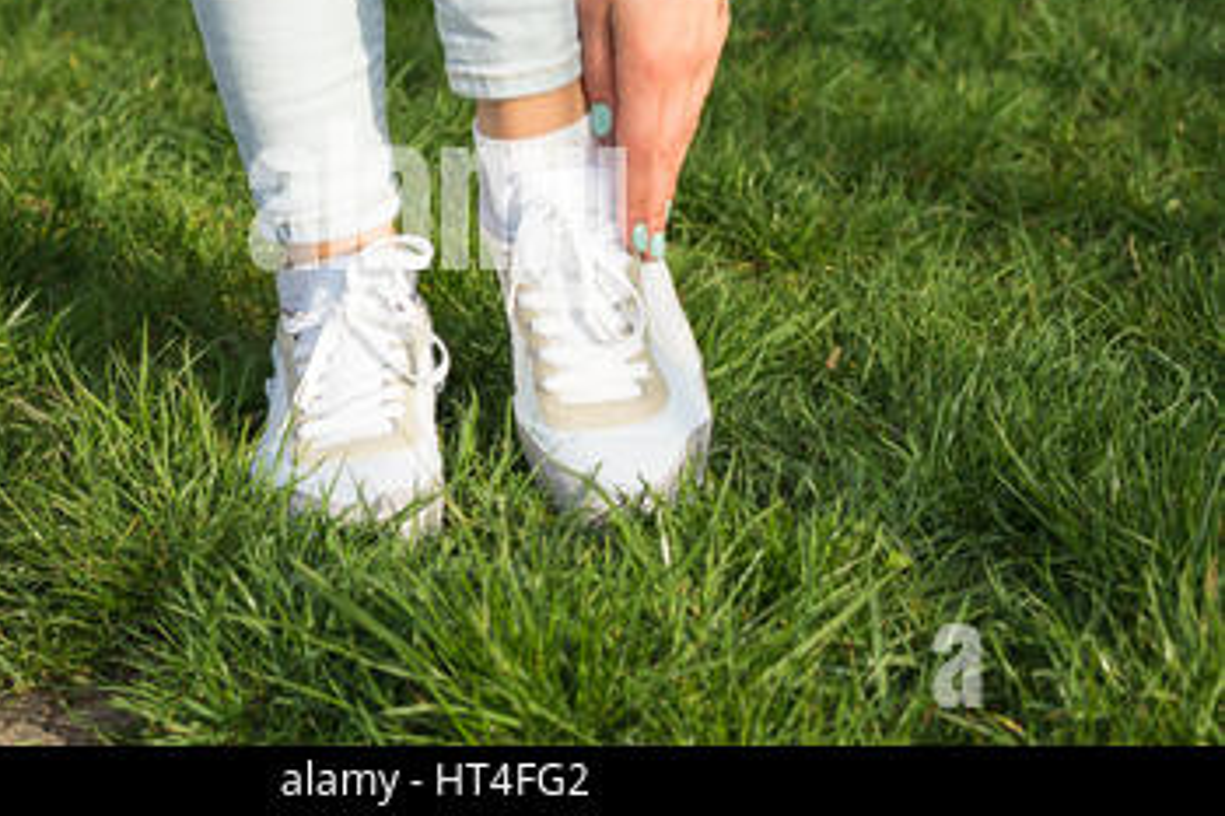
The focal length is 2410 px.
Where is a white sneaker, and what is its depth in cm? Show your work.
Pixel: (596, 351)
Edges: (537, 180), (645, 506)
Apparent size = sqrt((645 - 537)**2 + (506 - 180)**2) = 343 px
Physical size ~ 18.5 cm
Depth = focal length * physical size / apparent size = 2410 * 18.5 / 343 = 130.0 cm
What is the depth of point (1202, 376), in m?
1.406
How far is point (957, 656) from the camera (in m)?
1.159
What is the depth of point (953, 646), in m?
1.167
